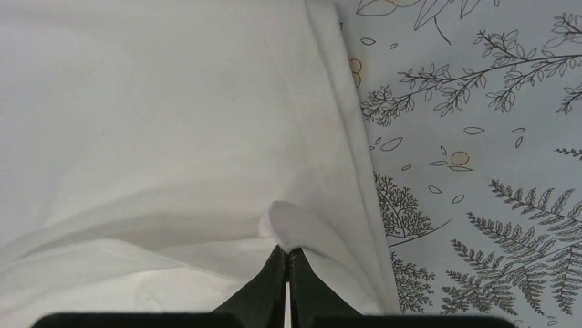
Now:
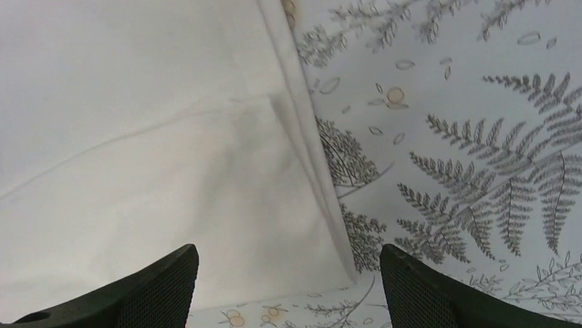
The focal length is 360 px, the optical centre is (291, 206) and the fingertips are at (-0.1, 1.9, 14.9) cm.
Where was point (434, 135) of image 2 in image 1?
[496, 199]
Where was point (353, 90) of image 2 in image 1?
[416, 150]
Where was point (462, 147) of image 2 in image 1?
[524, 212]
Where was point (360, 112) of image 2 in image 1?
[421, 171]
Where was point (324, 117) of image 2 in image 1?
[382, 172]
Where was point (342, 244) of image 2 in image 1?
[388, 287]
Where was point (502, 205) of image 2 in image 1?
[558, 268]
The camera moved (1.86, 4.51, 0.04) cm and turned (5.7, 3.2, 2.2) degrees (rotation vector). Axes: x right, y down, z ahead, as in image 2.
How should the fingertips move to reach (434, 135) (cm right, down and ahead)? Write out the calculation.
Match in image 1: (496, 199)
Lens distortion: small
Without the rotation = (496, 199) rotated by (-5.7, -3.2, -2.2) degrees = (471, 227)
Parallax in y = 227 - 135 = 92 px
Pixels from centre = 227 - 206 = 21 px
Depth = (focal length * move down - pixels from centre * move ahead) / parallax = (360 * 4.51 - 21 * 0.04) / 92 = (1623.6 - 0.84) / 92 = 1622.76 / 92 = 17.6 cm
Right of the camera = (x - centre x) * depth / focal length = (434 - 291) * 17.6 / 360 = 7.0 cm
Down from the camera = (y - centre y) * depth / focal length = (135 - 206) * 17.6 / 360 = -3.5 cm
Offset = (right, down, depth) - fingertips = (7.0, -3.5, 17.6) - (-0.1, 1.9, 14.9) = (7.1, -5.4, 2.7) cm
Between the fingers? no
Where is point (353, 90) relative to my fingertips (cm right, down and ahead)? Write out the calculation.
Match in image 1: (416, 150)
Lens distortion: small
Without the rotation = (416, 150) rotated by (-5.7, -3.2, -2.2) degrees = (391, 183)
Parallax in y = 183 - 90 = 93 px
Pixels from centre = 183 - 206 = -23 px
Depth = (focal length * move down - pixels from centre * move ahead) / parallax = (360 * 4.51 - (-23) * 0.04) / 93 = (1623.6 - (-0.92)) / 93 = 1624.52 / 93 = 17.5 cm
Right of the camera = (x - centre x) * depth / focal length = (353 - 291) * 17.5 / 360 = 3.0 cm
Down from the camera = (y - centre y) * depth / focal length = (90 - 206) * 17.5 / 360 = -5.6 cm
Offset = (right, down, depth) - fingertips = (3.0, -5.6, 17.5) - (-0.1, 1.9, 14.9) = (3.1, -7.5, 2.6) cm
Between the fingers? no
